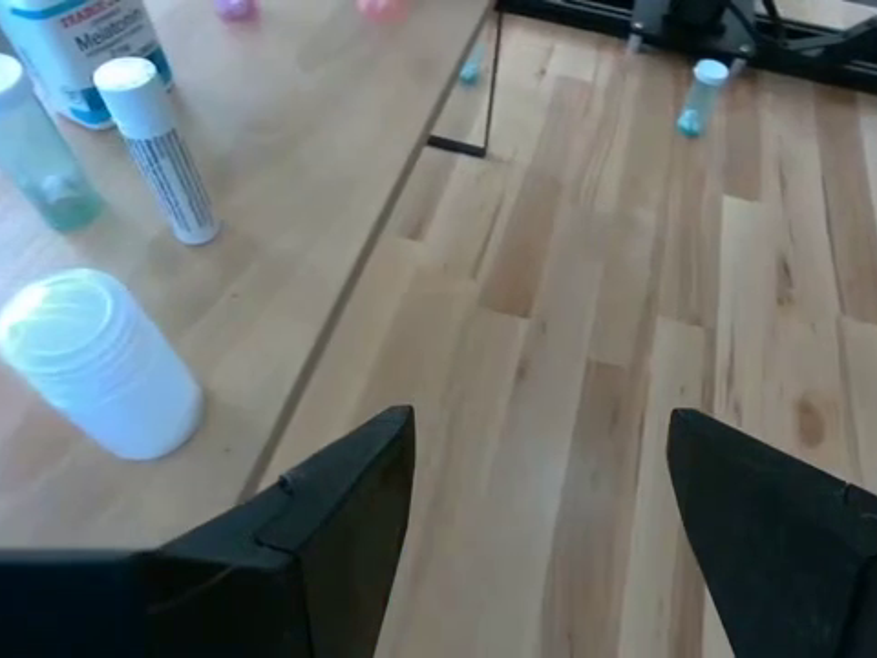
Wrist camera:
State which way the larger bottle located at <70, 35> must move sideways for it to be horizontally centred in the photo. right
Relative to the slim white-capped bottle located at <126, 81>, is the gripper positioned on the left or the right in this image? right
